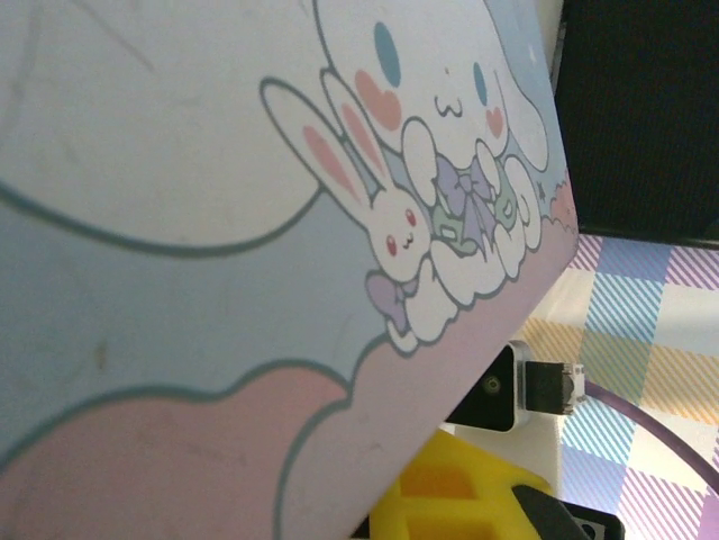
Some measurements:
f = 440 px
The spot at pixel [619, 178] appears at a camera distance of 0.487 meters.
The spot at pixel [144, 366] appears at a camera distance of 0.038 meters.
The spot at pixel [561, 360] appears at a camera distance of 0.677 meters.
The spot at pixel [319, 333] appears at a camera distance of 0.051 meters.
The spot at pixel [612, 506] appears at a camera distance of 0.619 meters.
